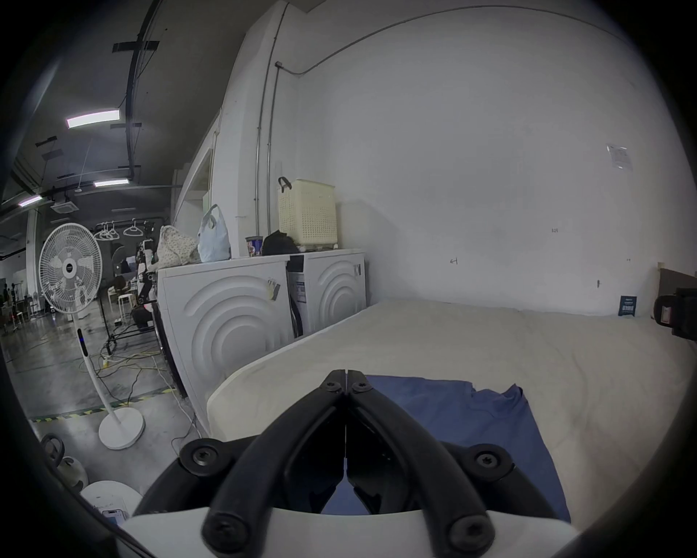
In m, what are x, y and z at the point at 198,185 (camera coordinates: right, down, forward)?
(-2.876, -1.810, 3.008)

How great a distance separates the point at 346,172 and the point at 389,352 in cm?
144.9

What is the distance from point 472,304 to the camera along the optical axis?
112.6 centimetres

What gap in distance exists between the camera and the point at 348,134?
1.472m

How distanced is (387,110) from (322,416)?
180.7 centimetres

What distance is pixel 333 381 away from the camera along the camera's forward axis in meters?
0.095

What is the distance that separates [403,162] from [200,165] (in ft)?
9.692

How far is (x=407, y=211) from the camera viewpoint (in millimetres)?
1308

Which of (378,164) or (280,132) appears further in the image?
(280,132)

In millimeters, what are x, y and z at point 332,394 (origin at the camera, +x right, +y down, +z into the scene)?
(-7, 50, 82)

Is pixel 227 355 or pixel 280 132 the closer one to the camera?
pixel 227 355

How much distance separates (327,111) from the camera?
5.094 feet

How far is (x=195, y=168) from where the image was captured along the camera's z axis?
99.97 inches

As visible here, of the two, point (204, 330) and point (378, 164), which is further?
point (378, 164)

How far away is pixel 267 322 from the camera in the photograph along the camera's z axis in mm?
837

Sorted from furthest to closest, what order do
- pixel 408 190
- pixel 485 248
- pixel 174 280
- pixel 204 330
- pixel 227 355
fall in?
1. pixel 408 190
2. pixel 485 248
3. pixel 227 355
4. pixel 204 330
5. pixel 174 280

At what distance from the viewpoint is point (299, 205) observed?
4.099ft

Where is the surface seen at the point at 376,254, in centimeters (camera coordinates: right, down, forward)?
(20.1, -19.4, 151.0)

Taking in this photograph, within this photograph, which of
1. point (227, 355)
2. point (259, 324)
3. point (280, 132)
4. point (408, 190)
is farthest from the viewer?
point (280, 132)

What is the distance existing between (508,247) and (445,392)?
3.189ft

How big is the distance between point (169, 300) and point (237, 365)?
37.5 centimetres

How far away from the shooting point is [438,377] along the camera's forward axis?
1.575ft

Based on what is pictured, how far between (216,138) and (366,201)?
217.8 cm
